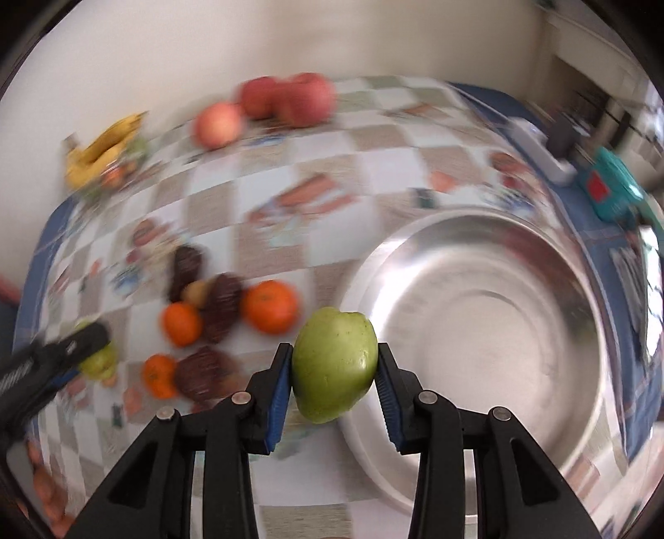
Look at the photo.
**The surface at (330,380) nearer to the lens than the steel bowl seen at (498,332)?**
yes

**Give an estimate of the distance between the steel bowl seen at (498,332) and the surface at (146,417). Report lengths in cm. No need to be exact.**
31 centimetres

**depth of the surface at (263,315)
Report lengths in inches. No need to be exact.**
6 inches

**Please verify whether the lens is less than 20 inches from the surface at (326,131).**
yes

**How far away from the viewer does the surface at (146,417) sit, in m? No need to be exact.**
0.16 metres

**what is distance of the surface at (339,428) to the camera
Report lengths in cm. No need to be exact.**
15 centimetres

